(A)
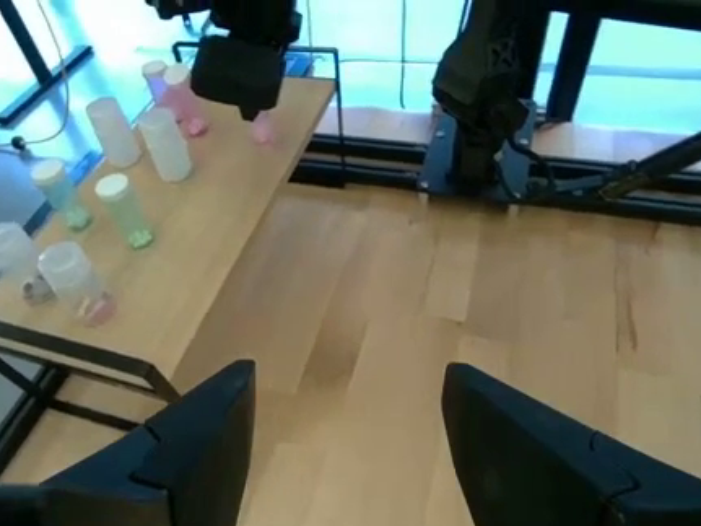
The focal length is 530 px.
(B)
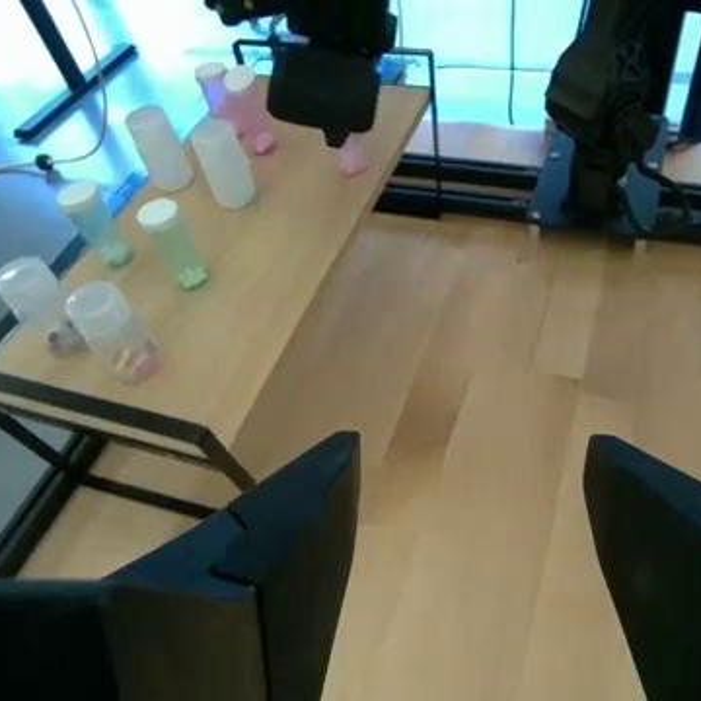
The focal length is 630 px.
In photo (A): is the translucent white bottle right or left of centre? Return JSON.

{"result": "left"}

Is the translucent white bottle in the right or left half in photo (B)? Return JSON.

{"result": "left"}

